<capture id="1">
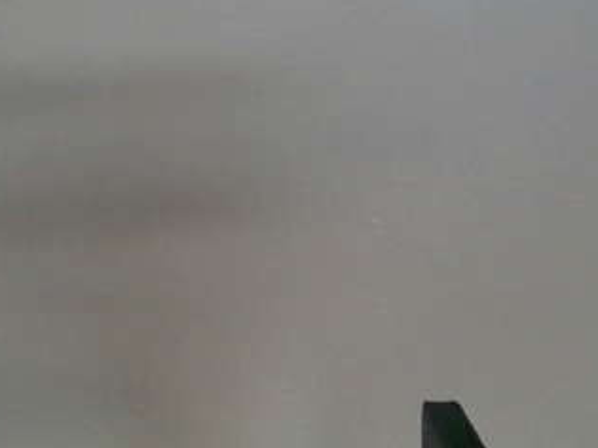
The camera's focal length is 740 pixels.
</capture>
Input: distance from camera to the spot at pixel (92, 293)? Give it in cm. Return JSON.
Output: {"result_cm": 65.5}
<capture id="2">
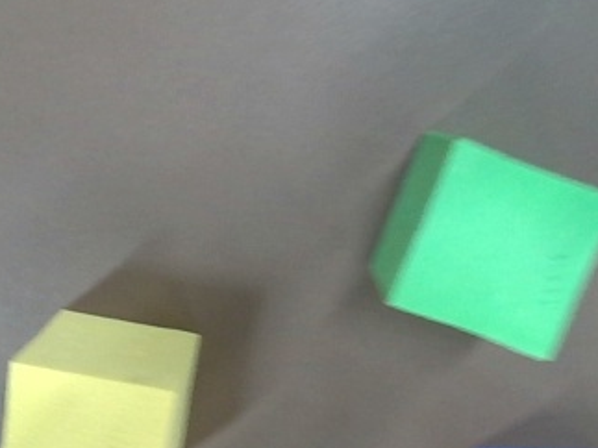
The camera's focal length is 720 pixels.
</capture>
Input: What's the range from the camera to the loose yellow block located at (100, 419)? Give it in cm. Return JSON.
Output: {"result_cm": 25.0}
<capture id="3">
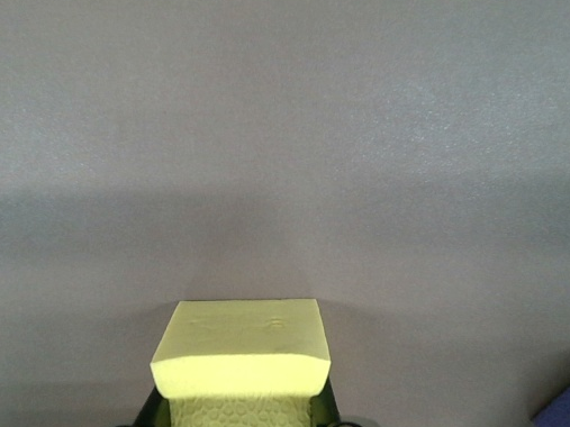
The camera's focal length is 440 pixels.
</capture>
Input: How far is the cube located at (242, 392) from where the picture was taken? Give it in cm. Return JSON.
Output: {"result_cm": 13.3}
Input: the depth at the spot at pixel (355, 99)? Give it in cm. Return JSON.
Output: {"result_cm": 18.8}
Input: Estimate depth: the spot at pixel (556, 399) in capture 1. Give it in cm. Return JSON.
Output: {"result_cm": 70.8}
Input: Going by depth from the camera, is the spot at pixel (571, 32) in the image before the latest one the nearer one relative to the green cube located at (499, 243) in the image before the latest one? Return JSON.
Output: {"result": false}
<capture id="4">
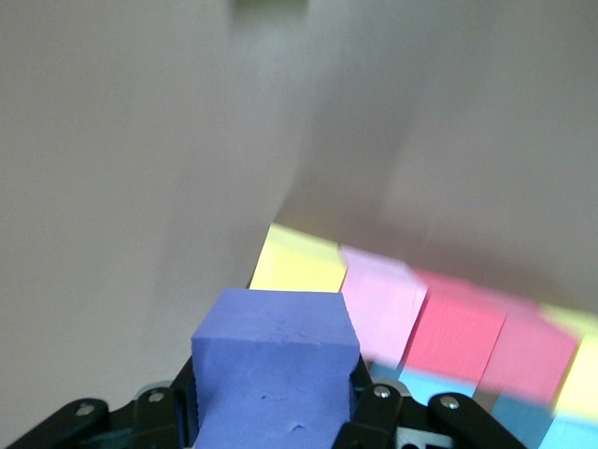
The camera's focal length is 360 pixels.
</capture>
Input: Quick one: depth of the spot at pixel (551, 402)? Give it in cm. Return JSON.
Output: {"result_cm": 28.9}
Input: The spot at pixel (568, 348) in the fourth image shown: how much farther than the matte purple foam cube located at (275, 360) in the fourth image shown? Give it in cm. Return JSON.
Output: {"result_cm": 15.0}
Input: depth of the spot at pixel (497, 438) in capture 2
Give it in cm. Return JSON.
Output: {"result_cm": 31.9}
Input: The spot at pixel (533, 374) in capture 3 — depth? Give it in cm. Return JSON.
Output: {"result_cm": 20.0}
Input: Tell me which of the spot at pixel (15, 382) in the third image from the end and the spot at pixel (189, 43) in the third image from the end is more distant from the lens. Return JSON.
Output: {"result": "spot at pixel (189, 43) in the third image from the end"}
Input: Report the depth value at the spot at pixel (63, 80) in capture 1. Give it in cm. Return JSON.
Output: {"result_cm": 58.9}
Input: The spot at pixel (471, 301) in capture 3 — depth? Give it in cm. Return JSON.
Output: {"result_cm": 19.7}
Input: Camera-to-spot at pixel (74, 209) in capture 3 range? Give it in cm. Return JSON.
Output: {"result_cm": 18.9}
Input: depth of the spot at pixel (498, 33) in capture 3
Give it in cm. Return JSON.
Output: {"result_cm": 18.7}
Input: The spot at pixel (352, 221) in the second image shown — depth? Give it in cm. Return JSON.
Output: {"result_cm": 30.1}
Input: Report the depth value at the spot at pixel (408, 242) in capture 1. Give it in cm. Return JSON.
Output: {"result_cm": 64.9}
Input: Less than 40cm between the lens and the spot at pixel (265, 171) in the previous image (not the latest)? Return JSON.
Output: {"result": true}
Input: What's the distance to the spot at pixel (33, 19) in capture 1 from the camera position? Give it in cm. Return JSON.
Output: {"result_cm": 57.2}
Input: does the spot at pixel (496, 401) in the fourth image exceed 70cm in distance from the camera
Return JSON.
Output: {"result": false}
